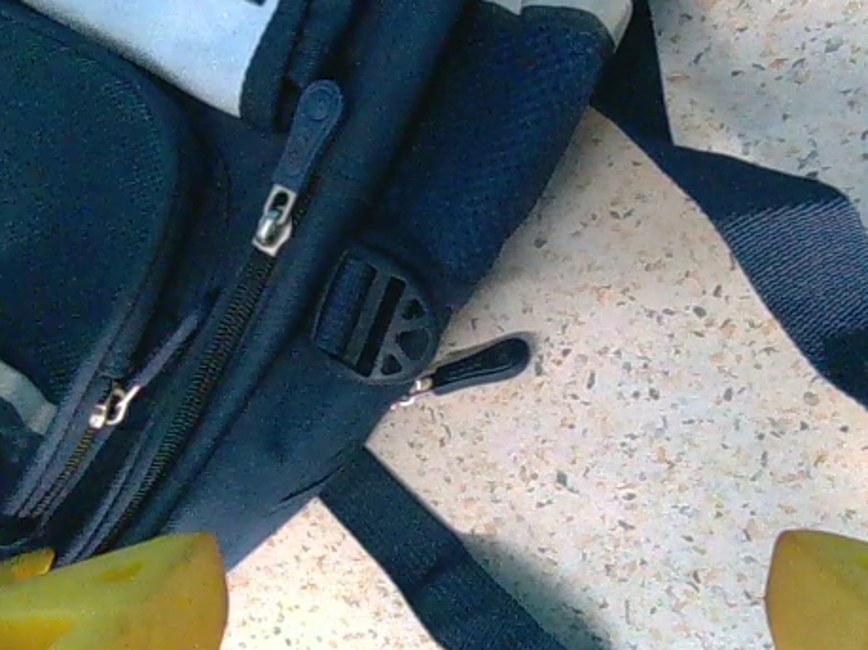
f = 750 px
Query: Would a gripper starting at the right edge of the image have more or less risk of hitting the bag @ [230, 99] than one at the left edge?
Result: Less
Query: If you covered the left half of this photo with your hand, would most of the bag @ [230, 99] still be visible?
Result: No
